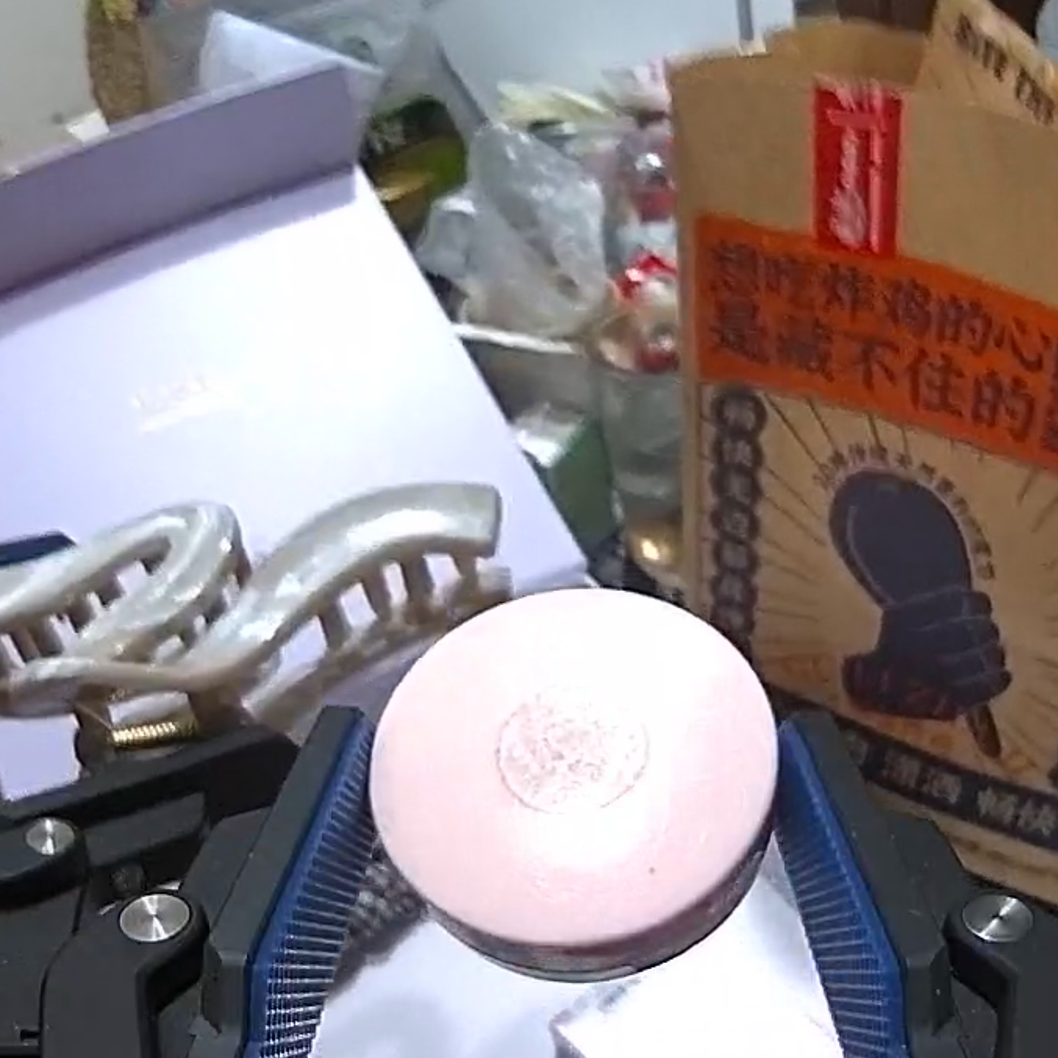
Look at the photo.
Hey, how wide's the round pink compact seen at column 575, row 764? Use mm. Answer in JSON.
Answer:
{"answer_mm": 47}
